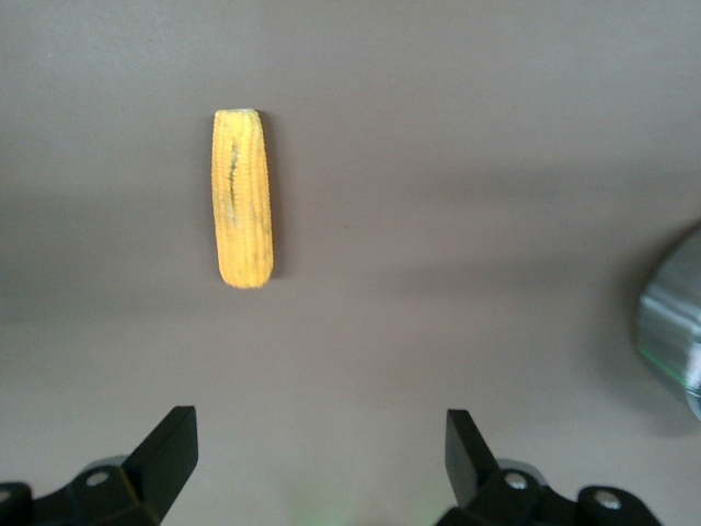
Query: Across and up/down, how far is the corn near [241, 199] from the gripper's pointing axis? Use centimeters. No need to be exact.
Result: Left: 8 cm, up: 9 cm.
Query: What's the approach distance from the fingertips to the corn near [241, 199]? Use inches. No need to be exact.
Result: ~8 in.
